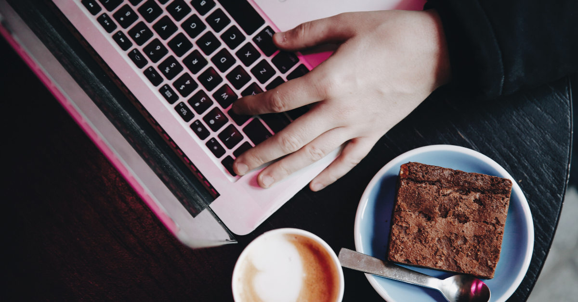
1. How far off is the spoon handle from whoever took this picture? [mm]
around 296 millimeters
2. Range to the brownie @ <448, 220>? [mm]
around 292 millimeters
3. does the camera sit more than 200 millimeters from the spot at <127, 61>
yes
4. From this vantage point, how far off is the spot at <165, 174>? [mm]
around 290 millimeters
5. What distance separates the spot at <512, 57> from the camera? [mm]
around 267 millimeters
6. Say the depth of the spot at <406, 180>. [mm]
around 292 millimeters
